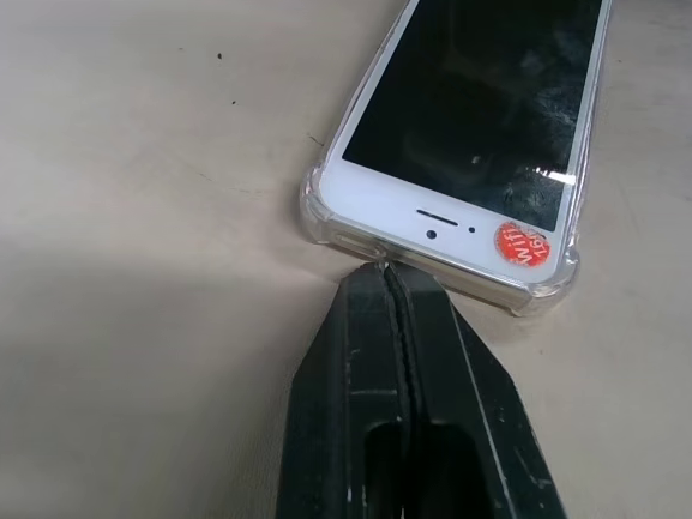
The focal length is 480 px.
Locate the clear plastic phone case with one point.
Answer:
(316, 217)

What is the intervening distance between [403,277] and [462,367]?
0.033 meters

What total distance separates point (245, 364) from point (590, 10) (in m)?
0.146

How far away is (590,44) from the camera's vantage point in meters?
0.138

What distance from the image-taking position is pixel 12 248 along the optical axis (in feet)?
0.325

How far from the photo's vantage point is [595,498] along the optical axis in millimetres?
85

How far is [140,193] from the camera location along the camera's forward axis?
0.109 m

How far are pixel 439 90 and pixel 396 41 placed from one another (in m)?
0.021

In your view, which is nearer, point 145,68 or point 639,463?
point 639,463

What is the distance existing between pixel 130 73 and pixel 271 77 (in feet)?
0.124

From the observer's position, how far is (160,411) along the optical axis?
8.6 cm

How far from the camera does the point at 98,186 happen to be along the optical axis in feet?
0.356

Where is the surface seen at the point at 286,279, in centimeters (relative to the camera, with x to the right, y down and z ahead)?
(-1.3, 0.4, 10.2)

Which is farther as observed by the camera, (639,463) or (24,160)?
(24,160)

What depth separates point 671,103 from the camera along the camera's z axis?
0.136 meters

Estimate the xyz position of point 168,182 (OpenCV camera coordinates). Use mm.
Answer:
(-42, -18, 110)

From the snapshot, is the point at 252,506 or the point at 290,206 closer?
the point at 252,506

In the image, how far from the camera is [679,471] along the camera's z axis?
8.8 cm
